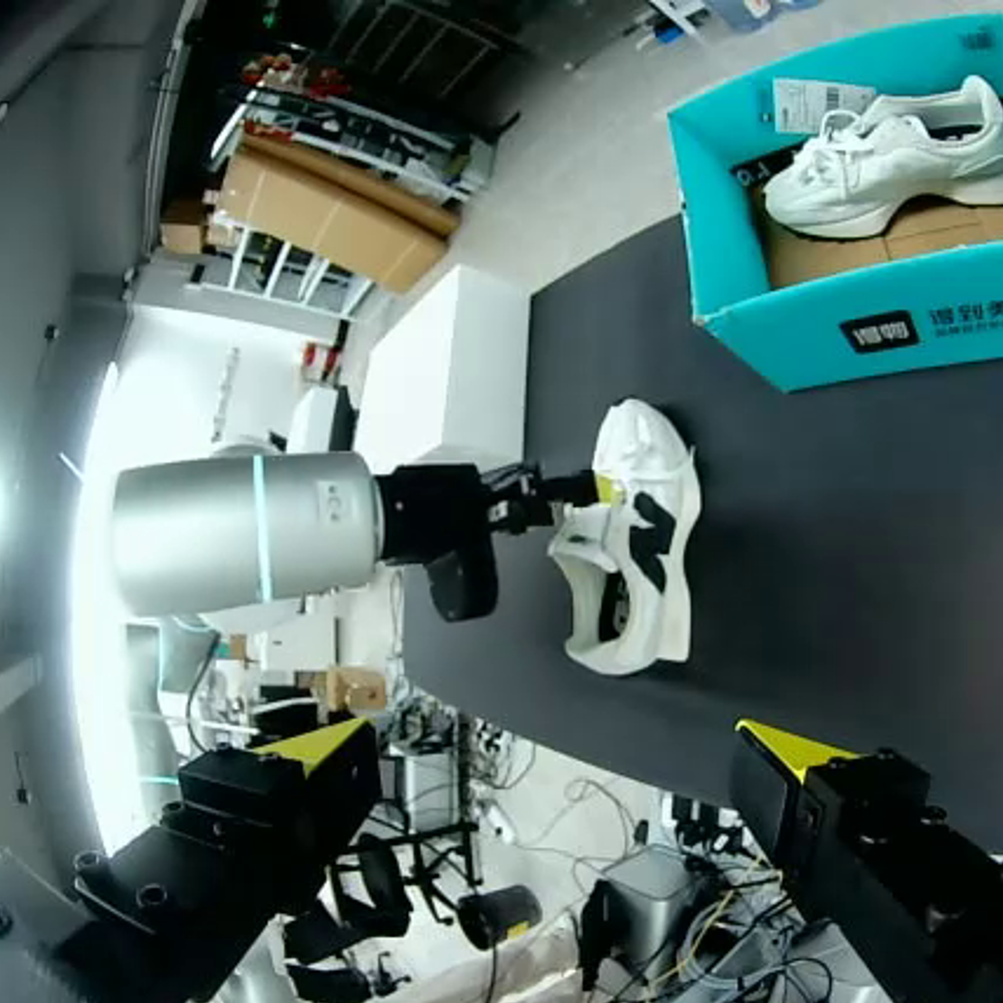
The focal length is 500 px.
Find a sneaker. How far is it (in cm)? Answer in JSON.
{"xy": [618, 550], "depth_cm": 44.7}
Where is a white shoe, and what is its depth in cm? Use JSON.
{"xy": [860, 186], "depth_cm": 28.8}
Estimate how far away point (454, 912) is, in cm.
217.0
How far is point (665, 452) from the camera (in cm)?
48.3
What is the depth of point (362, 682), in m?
2.800
